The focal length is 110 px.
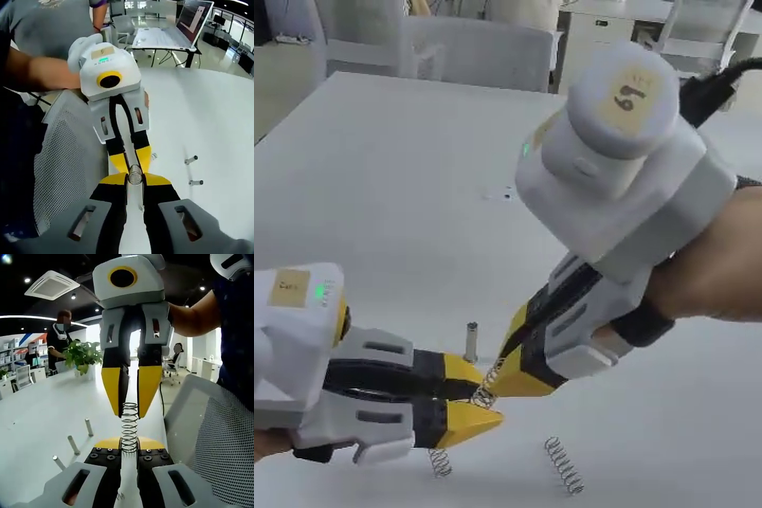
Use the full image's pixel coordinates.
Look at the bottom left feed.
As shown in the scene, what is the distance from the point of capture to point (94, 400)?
1.644 ft

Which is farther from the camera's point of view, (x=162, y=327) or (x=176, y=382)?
(x=176, y=382)

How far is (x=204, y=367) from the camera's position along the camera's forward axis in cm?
319.6

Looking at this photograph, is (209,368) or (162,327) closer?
(162,327)

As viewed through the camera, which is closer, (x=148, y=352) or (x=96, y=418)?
(x=148, y=352)

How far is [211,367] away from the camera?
295.1 cm

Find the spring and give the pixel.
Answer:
[130, 431]

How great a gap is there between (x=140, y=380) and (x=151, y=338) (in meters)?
0.04

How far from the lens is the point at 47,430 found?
279 millimetres

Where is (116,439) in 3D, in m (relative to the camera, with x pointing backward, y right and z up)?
(-0.095, -0.010, -0.055)

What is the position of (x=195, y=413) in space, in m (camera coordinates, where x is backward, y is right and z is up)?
(-0.224, 0.165, -0.076)

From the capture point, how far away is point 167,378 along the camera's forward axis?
3877mm

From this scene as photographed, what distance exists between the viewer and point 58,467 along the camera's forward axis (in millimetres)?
159

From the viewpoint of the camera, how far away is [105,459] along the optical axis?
0.208 feet

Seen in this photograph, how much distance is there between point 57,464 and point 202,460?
0.889ft

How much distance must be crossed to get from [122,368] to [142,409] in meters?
0.04

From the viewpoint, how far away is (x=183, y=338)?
4.33 m
